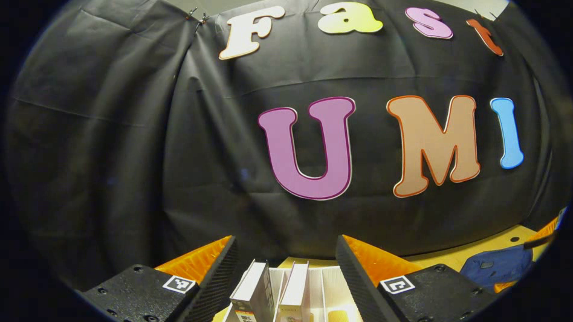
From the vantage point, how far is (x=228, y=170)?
2.092 feet

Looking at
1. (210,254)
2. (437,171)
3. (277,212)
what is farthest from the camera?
(277,212)

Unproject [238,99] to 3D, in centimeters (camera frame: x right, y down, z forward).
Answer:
(-17.4, -24.7, 64.9)

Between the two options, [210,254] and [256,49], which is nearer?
[210,254]

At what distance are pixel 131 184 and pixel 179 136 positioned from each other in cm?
23.9

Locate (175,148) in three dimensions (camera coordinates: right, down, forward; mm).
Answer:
(-352, -39, 542)

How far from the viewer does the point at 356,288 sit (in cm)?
8.3

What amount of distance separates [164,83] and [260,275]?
0.744m

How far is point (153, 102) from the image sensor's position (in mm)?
521

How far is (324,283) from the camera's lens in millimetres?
331

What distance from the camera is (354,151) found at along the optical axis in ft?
1.624

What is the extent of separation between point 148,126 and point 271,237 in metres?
0.606

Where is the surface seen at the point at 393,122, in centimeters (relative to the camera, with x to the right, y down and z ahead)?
(28.4, -11.4, 45.0)

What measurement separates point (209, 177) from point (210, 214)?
140 mm

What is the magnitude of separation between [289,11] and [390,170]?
85.9 cm

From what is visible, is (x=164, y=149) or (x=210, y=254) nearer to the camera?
(x=210, y=254)

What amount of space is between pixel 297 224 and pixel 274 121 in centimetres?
38.8

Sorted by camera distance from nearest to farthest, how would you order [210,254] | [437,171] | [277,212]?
[210,254] → [437,171] → [277,212]

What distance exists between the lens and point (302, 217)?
23.63 inches

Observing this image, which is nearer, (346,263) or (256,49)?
(346,263)

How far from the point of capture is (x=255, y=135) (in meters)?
0.626

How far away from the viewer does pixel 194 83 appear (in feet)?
2.155

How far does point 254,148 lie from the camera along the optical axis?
24.80 inches
